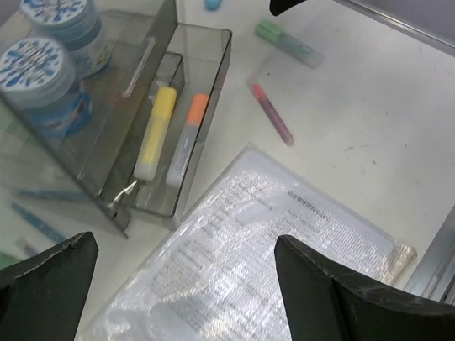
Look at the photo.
Prompt: From the camera's view, which side of the gripper is the purple pen at (261, 96) on, left or right?
A: right
B: left
Response: A

Prompt: Which has less clearance from the photo's bottom edge, the blue pen at (30, 217) or the purple pen at (261, 96)?
A: the blue pen
B: the purple pen
Response: A

Prompt: If the gripper swept sideways toward the blue pen at (30, 217), which of its sides, left or right, would the gripper reach last, as seen from the camera?
A: right
B: left
Response: B

